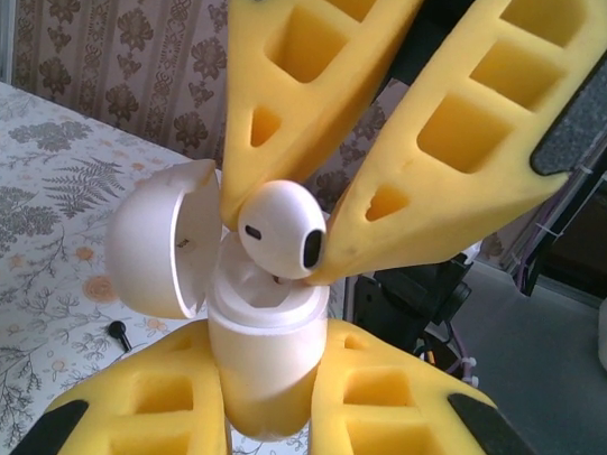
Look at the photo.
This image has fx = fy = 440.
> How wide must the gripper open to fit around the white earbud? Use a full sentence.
The white earbud has a width of 1.4 centimetres.
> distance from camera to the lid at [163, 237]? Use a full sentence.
Relative to the camera, the lid at [163, 237] sits at a depth of 6.5 centimetres.
